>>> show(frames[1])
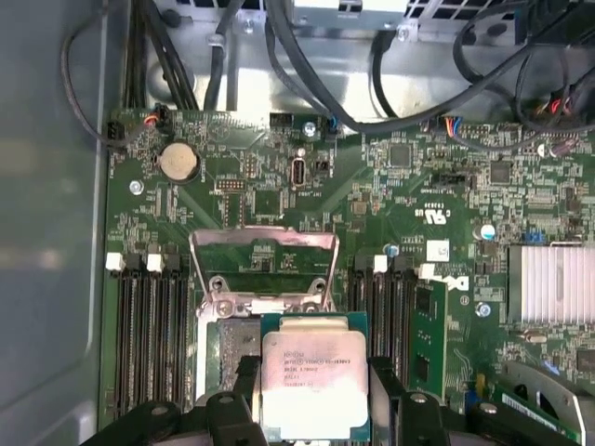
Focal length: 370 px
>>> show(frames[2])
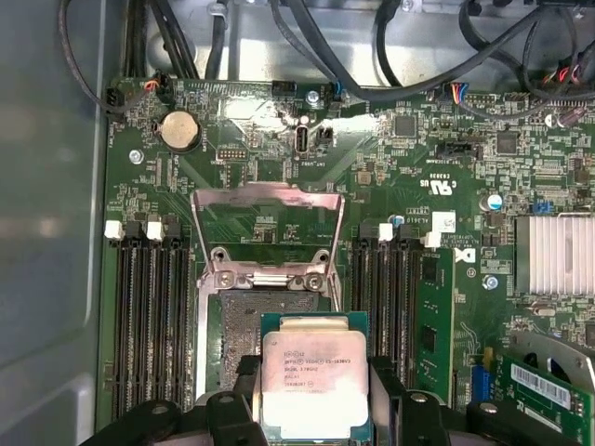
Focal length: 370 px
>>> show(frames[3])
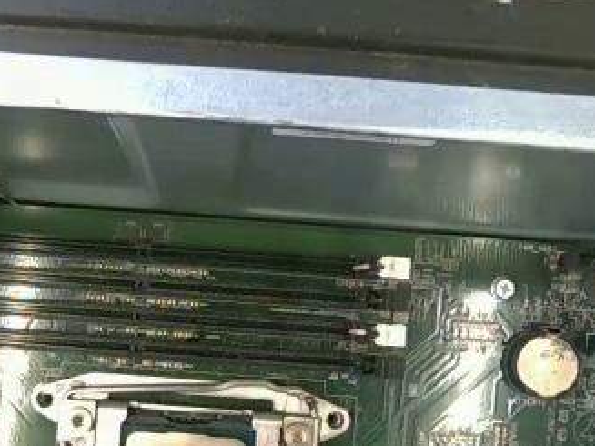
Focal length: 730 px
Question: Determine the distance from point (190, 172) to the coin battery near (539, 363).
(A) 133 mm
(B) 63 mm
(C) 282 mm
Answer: (A) 133 mm

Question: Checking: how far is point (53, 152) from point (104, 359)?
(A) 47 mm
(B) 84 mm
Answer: (B) 84 mm

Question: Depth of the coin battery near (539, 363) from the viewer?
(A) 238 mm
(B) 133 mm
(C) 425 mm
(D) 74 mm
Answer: (A) 238 mm

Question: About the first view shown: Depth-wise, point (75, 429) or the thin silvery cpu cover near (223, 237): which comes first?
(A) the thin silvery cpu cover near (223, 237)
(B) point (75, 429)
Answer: (A) the thin silvery cpu cover near (223, 237)

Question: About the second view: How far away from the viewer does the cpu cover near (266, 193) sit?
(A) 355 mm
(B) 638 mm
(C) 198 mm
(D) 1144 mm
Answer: (C) 198 mm

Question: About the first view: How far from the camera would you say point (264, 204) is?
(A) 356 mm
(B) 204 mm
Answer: (B) 204 mm

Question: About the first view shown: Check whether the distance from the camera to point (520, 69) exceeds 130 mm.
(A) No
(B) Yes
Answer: (B) Yes

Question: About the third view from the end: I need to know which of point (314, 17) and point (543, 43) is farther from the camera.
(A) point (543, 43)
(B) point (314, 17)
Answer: (A) point (543, 43)

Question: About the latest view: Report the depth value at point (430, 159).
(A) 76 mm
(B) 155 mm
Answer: (B) 155 mm

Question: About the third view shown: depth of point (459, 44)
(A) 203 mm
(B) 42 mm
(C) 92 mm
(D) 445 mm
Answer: (C) 92 mm

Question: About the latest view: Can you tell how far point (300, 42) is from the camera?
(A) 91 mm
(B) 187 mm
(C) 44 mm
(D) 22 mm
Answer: (A) 91 mm

